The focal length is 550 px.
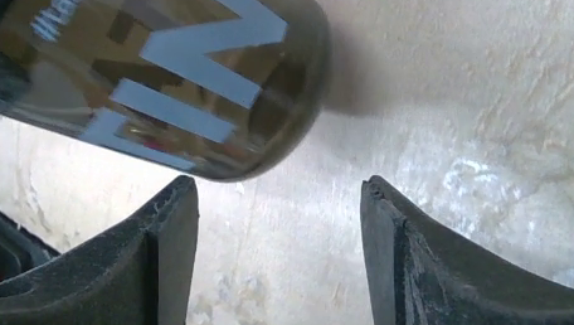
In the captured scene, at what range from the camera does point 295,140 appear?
0.158 metres

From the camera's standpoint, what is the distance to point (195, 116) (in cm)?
13.8

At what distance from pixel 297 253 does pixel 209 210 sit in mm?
57

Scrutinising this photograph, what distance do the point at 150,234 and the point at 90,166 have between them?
25.8cm

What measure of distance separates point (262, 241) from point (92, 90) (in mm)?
133

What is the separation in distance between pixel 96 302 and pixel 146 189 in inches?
9.27

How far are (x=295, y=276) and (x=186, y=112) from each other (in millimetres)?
115

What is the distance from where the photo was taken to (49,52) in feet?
0.369

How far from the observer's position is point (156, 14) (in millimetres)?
120

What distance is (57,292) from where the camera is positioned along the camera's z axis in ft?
0.238

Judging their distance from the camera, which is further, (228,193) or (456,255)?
(228,193)

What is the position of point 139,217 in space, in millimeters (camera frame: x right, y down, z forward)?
(-30, 11, 112)

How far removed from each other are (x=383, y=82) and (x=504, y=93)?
4.1cm

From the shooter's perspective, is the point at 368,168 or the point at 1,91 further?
the point at 368,168

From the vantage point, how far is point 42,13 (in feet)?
0.354

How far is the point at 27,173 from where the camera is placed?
1.345ft

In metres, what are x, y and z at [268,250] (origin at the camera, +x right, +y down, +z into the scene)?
(-0.008, 0.038, 0.239)

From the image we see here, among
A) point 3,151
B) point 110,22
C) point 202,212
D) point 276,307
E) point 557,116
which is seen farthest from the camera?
point 3,151

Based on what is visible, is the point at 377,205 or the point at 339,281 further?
the point at 339,281

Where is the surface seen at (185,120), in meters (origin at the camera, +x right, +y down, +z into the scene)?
(-0.026, -0.011, 0.137)

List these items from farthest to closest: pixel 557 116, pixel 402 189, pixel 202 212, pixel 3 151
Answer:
pixel 3 151 → pixel 202 212 → pixel 402 189 → pixel 557 116

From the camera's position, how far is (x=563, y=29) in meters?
0.142

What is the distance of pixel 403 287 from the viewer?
0.323ft
